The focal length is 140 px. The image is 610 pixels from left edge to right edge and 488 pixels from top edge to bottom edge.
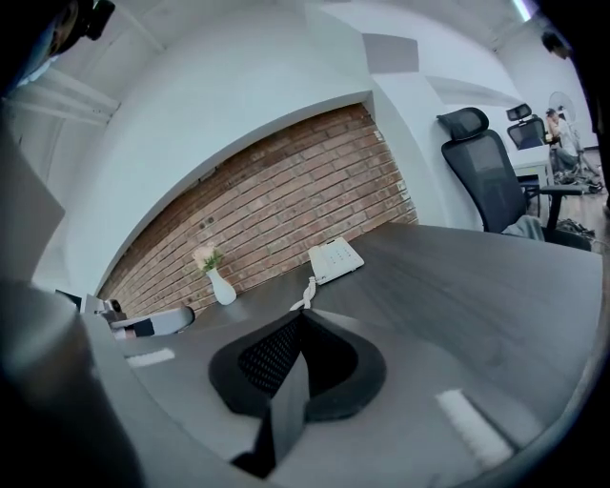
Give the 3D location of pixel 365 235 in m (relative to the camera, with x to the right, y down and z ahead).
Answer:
(0.329, -0.028, 0.725)

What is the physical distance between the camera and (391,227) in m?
0.65

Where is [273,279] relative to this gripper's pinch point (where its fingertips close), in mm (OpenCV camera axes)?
(-162, 163, 675)

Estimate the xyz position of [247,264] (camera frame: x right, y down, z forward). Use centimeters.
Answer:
(-32.2, 13.4, 79.2)

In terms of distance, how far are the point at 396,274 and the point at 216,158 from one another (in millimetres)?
891

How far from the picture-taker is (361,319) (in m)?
0.27

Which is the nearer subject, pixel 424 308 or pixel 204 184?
pixel 424 308

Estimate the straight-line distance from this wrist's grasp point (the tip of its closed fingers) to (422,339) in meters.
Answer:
0.22

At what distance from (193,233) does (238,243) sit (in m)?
0.32

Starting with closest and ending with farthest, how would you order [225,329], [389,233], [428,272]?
[428,272], [225,329], [389,233]

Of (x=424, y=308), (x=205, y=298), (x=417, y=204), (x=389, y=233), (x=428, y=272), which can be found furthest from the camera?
(x=205, y=298)

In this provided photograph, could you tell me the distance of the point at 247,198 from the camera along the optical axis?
0.74 m

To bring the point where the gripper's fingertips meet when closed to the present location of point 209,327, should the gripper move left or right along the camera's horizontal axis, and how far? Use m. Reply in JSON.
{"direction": "left", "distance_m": 0.423}

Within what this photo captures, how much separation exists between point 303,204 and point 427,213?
70.5 cm

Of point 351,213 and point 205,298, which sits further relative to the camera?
point 205,298

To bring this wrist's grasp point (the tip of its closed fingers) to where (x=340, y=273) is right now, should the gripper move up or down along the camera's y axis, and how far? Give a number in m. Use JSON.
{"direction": "down", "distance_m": 0.053}

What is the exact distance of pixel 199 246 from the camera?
77.8cm

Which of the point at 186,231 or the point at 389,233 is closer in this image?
the point at 389,233

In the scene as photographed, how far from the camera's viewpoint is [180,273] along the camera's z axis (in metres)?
0.81

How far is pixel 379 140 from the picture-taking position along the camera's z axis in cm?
68.4

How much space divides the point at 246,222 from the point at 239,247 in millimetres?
147

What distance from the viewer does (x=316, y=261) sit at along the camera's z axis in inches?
20.73

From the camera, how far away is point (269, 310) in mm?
483

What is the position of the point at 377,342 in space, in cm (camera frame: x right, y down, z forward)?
(12.7, 17.3, 20.0)

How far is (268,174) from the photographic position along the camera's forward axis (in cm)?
72.0

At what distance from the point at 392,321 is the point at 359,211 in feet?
2.07

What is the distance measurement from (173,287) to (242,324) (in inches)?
32.31
